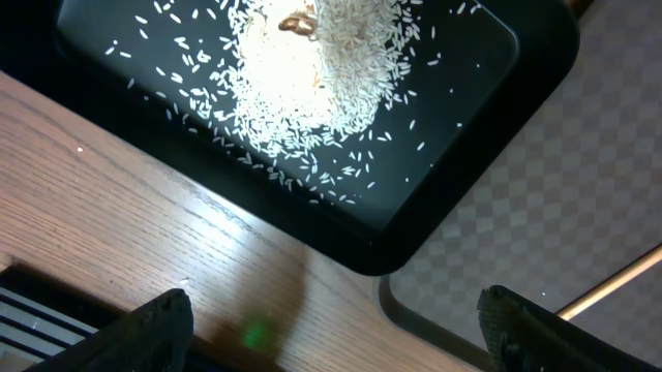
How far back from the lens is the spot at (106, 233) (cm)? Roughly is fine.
25 centimeters, roughly.

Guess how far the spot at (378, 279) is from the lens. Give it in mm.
About 253 millimeters.

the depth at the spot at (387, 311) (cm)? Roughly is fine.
Estimated at 27 centimeters.

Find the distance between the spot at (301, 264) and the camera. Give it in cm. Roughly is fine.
I'd estimate 26 centimeters.

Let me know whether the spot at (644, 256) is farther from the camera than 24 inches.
No

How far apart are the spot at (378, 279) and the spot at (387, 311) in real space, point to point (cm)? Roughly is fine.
Somewhere around 3 centimeters.

